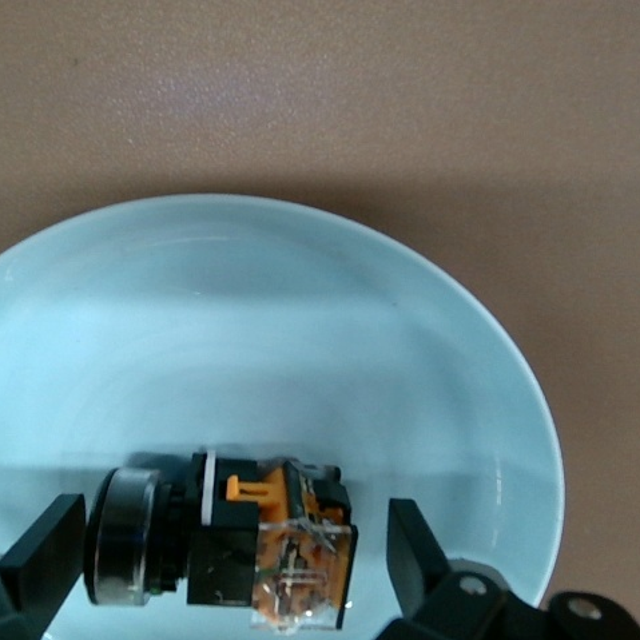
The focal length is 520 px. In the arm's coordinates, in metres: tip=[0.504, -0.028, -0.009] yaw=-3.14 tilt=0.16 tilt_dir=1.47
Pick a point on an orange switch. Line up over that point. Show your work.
Orange switch: at (231, 547)
Going straight down, the gripper lands at: (241, 510)
Error right in the image: about 0.000 m
Error up in the image: about 0.014 m (measured in the arm's xy plane; from this camera angle, the point appears below the landing spot)
Image right, in the arm's axes = (cos(yaw), sin(yaw)) = (cos(-3.14), sin(-3.14)) = (-1.000, -0.002)
Image up, in the arm's axes = (-sin(yaw), cos(yaw)) = (0.002, -1.000)
Move = error right * image right + error up * image up = 0.000 * (-1.000, -0.002) + 0.014 * (0.002, -1.000) = (0.000, -0.014) m
Goal = tip + move = (0.504, -0.028) + (0.000, -0.014) = (0.504, -0.042) m
Length of the move = sqrt(0.000^2 + (-0.014)^2) = 0.014 m
Lined up before moving (within 0.02 m)? 0.014 < 0.02, so yes
